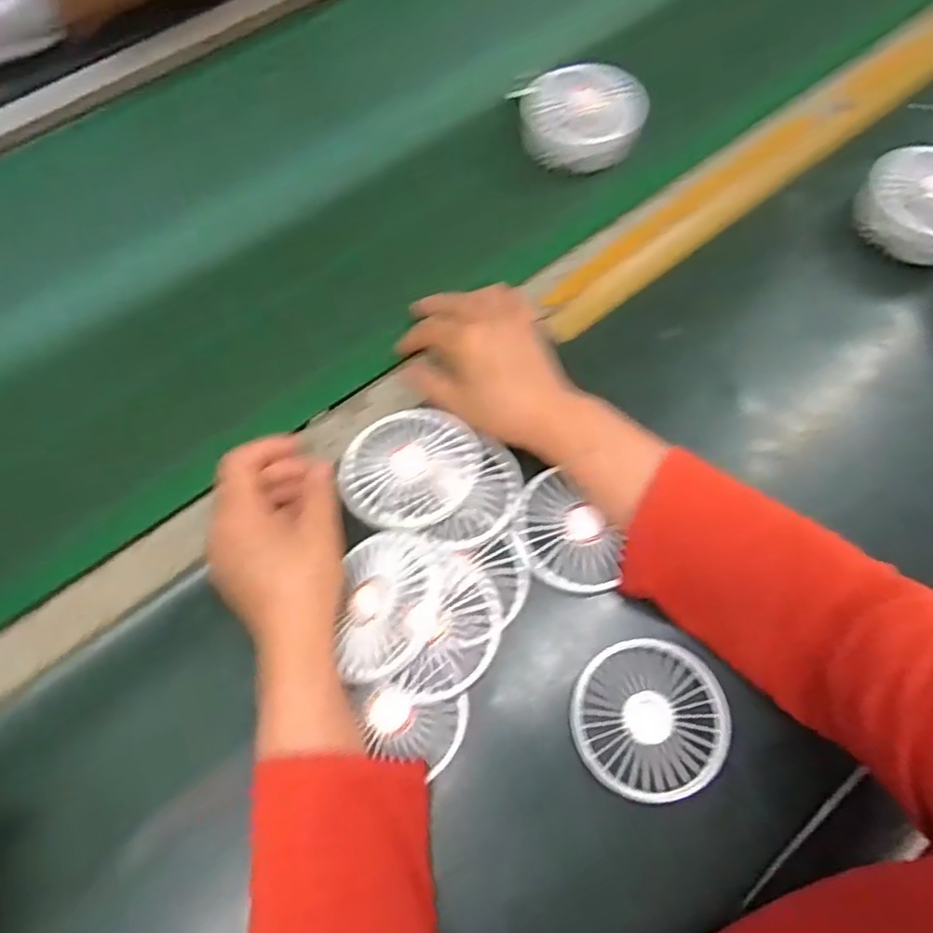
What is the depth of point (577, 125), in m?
0.545
